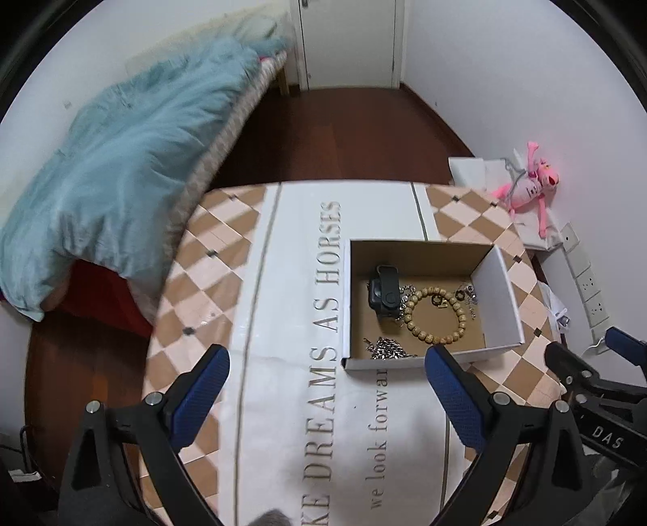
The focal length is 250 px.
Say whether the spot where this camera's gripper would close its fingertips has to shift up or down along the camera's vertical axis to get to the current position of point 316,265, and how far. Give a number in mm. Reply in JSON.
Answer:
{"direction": "up", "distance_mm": 47}

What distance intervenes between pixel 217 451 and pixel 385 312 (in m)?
0.240

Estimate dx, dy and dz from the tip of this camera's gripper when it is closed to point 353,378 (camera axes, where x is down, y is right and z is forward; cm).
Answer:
(7.5, 3.1, 11.6)

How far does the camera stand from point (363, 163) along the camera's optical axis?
45.10 inches

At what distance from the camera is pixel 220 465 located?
196 millimetres

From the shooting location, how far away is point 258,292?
304mm

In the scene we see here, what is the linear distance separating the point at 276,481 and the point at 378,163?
1270 millimetres

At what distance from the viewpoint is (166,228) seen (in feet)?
1.249

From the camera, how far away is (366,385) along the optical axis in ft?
0.790

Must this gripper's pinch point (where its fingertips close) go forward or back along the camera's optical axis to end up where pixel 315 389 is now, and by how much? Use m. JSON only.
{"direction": "forward", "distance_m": 0.112}

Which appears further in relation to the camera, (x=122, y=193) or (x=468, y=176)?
(x=468, y=176)

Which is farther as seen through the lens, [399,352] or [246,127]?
[246,127]

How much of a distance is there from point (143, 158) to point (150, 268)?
0.187 metres

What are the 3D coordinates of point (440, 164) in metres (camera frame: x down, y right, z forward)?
(-0.596, 0.627, 1.143)

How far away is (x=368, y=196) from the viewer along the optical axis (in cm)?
38.0

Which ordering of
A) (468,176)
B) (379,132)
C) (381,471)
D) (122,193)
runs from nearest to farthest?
(381,471) < (122,193) < (468,176) < (379,132)

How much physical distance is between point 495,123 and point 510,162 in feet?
0.850

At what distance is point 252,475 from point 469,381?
24.6 cm

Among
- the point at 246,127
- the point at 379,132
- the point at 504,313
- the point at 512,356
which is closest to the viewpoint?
the point at 504,313

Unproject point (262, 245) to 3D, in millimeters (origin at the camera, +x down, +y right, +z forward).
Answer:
(-41, -88, 341)

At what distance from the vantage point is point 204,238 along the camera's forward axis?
14.00 inches

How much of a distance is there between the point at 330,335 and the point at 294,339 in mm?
41

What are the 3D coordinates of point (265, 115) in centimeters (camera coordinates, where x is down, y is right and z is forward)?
(-118.6, -43.9, 154.4)

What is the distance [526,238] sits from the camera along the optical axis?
0.621 m

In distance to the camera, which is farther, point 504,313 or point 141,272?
point 141,272

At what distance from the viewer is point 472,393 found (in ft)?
0.231

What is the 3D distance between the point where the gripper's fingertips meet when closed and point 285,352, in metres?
0.150
